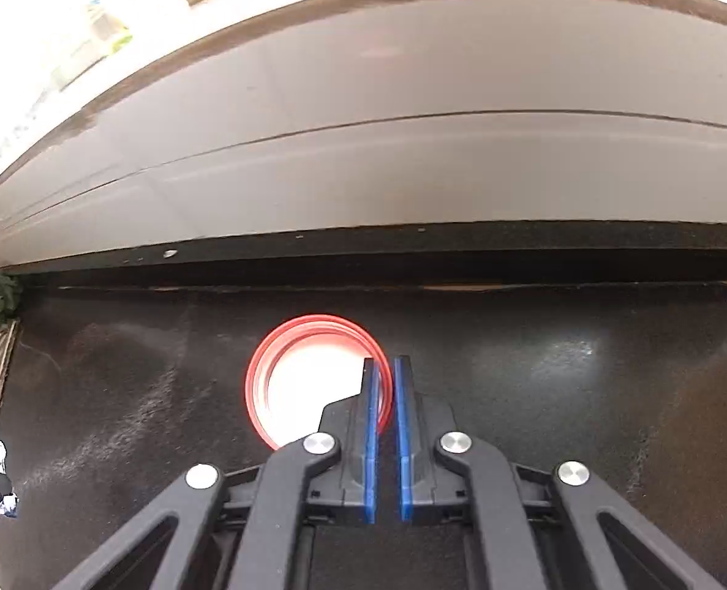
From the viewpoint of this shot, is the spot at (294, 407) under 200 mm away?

Yes

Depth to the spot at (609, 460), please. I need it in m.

Approximately 0.133 m

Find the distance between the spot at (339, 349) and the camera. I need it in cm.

Approximately 12.1 cm

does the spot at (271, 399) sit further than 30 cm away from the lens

No

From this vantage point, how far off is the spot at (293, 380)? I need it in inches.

Approximately 4.5 in

